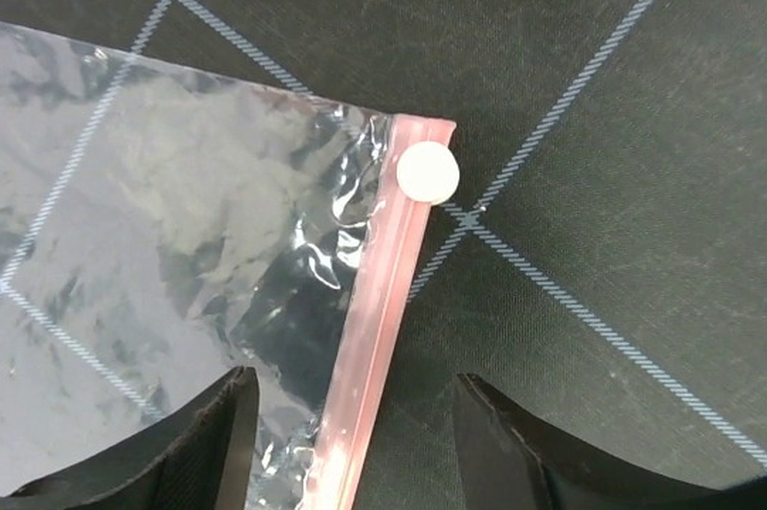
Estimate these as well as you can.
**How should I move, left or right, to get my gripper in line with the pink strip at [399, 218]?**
Right.

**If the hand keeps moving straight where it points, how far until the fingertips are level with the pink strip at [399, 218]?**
Still 4.0 cm.

